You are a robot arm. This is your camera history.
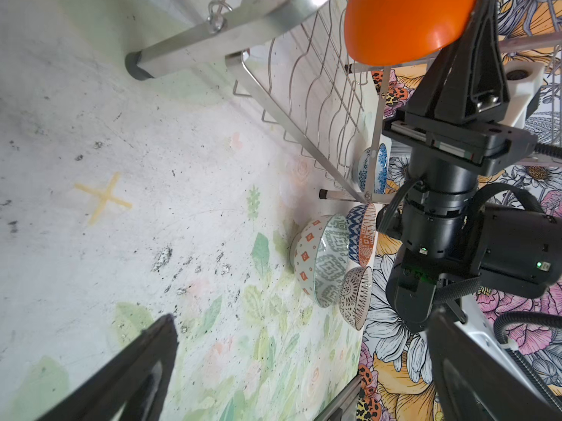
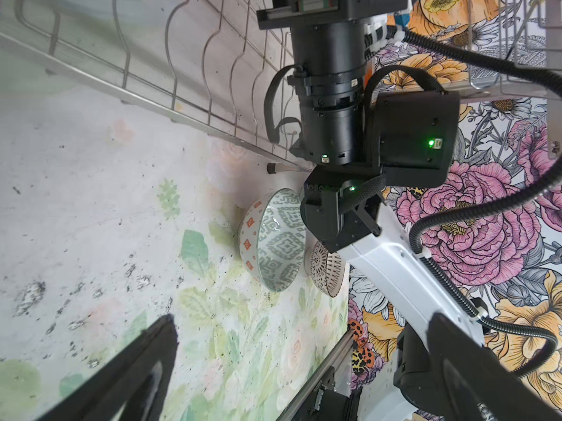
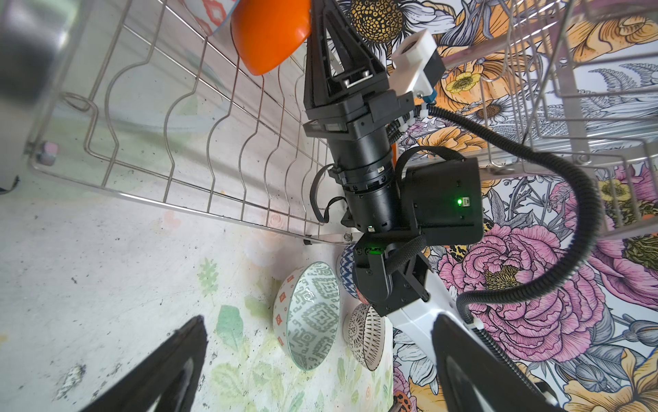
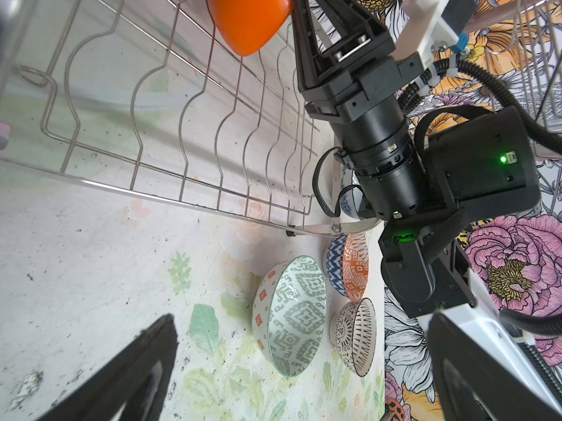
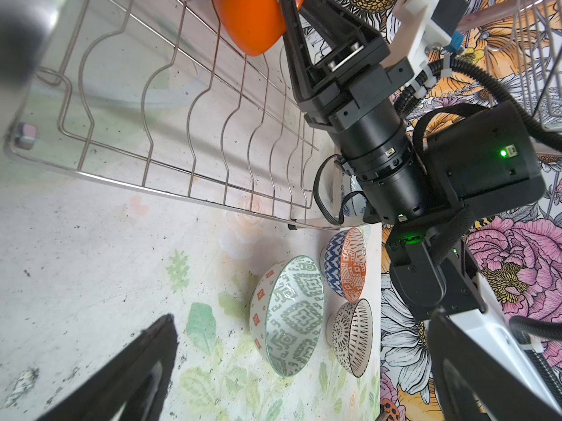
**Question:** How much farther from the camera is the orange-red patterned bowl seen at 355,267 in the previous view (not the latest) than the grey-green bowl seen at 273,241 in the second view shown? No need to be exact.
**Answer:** 13 cm

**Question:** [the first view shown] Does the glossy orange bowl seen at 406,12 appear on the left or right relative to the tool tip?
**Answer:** right

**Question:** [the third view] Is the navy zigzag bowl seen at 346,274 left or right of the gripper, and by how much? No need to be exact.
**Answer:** right by 5 cm

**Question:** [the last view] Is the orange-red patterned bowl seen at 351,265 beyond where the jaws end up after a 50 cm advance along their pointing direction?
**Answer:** no

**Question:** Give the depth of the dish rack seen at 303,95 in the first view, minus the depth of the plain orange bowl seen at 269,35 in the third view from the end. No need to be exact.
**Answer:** 16 cm

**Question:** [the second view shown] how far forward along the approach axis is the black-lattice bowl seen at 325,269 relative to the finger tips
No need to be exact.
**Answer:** 28 cm

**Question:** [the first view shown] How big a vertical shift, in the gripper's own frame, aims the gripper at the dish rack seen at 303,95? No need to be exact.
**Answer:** up by 3 cm

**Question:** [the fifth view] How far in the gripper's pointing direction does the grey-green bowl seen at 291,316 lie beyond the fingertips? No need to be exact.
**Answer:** 17 cm

